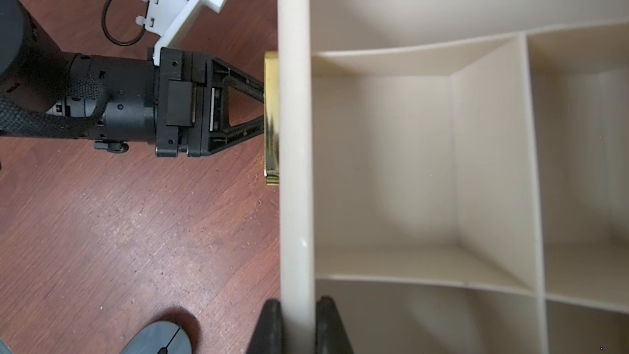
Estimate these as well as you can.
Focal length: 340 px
(1) which way from the beige organizer near 452,113 are the jaws in the image, right or left?
Solution: Left
(2) Looking at the photo, should the gripper move up or down to increase its distance from the beige organizer near 452,113?
Solution: Down
(3) Picture the gripper moving 0.1 meters forward the way it points: would its fingertips end up past the beige organizer near 452,113? Return a boolean.
Solution: True
